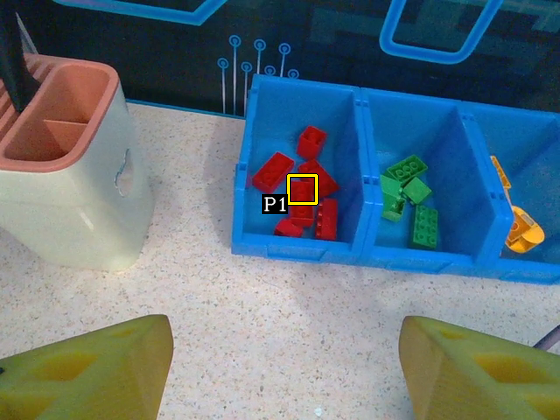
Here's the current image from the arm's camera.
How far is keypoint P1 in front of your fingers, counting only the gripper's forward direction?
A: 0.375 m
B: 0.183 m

A

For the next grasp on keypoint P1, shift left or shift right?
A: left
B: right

B

